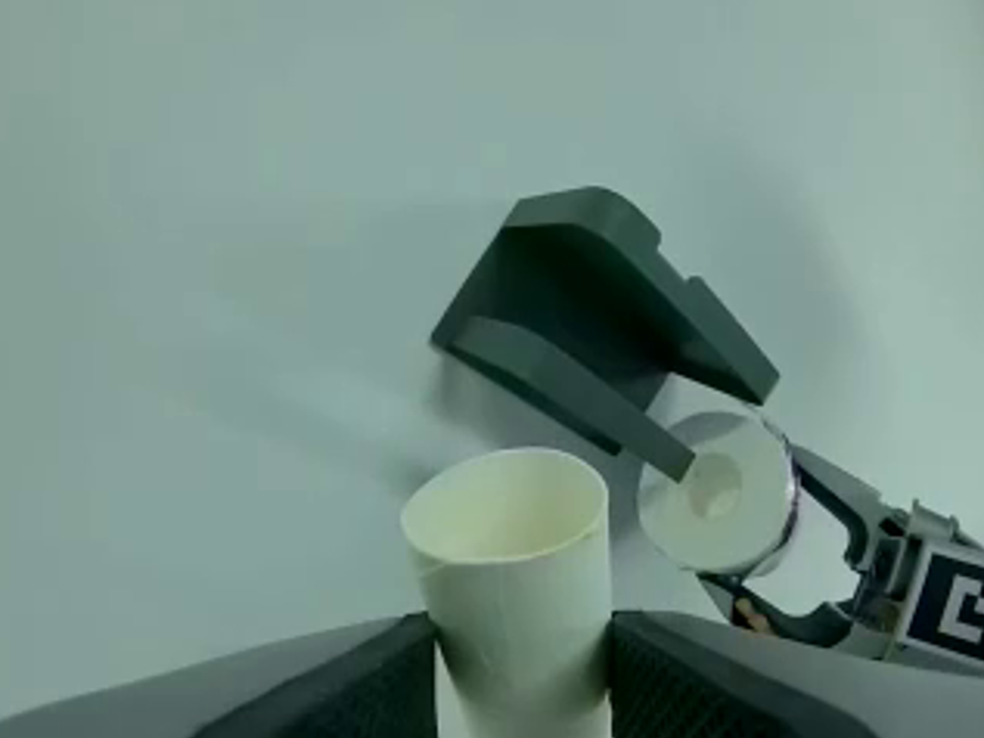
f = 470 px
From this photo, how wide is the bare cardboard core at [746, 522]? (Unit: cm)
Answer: 9.6 cm
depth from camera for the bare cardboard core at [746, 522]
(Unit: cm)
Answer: 26.2 cm
